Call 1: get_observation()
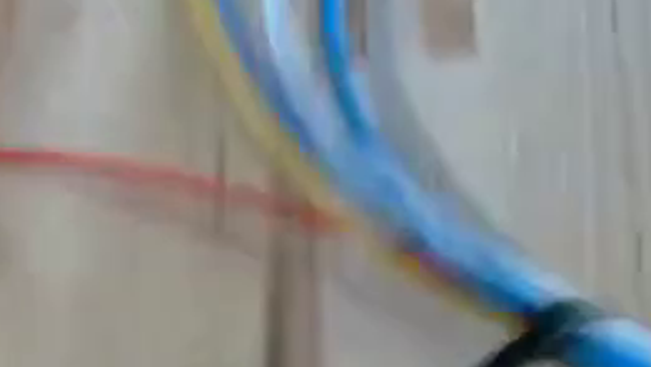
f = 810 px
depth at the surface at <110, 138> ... 0.168 m
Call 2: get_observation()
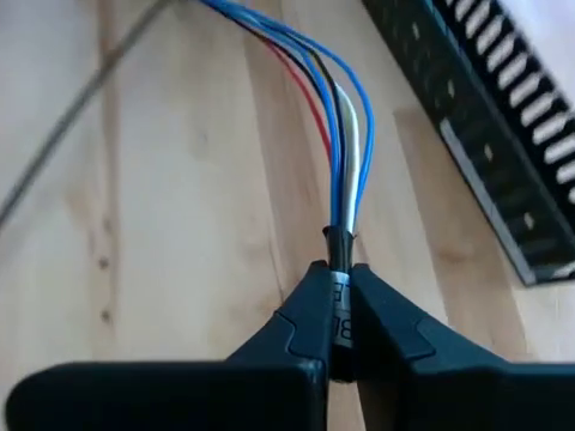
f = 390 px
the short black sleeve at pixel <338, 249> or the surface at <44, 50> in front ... the short black sleeve at pixel <338, 249>
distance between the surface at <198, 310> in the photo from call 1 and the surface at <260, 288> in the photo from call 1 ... 0.012 m
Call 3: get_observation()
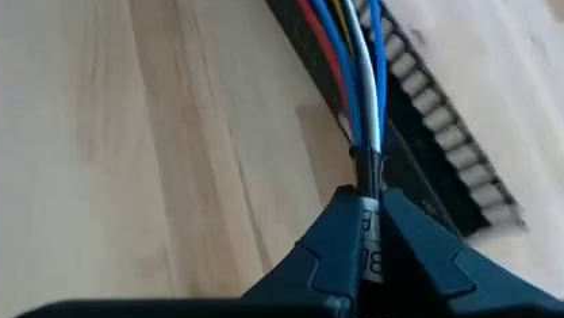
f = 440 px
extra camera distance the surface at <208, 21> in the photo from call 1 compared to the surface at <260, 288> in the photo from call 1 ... 0.035 m
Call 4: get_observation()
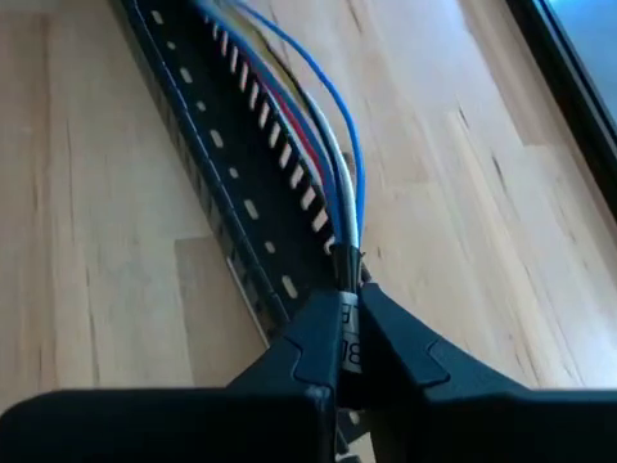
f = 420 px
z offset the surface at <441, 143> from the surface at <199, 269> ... 0.076 m
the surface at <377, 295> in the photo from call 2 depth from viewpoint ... 0.082 m
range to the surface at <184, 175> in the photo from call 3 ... 0.259 m
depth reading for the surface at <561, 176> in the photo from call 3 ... 0.315 m
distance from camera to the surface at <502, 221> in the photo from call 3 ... 0.287 m
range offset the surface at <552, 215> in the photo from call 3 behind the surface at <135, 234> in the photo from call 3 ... 0.058 m
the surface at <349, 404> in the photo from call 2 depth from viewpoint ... 0.198 m
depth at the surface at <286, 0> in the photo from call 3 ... 0.287 m
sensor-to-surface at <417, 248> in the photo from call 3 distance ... 0.072 m
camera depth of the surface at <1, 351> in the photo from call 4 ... 0.189 m
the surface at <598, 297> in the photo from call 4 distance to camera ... 0.286 m
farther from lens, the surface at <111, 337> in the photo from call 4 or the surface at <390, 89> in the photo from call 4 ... the surface at <390, 89> in the photo from call 4
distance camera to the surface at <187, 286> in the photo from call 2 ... 0.206 m
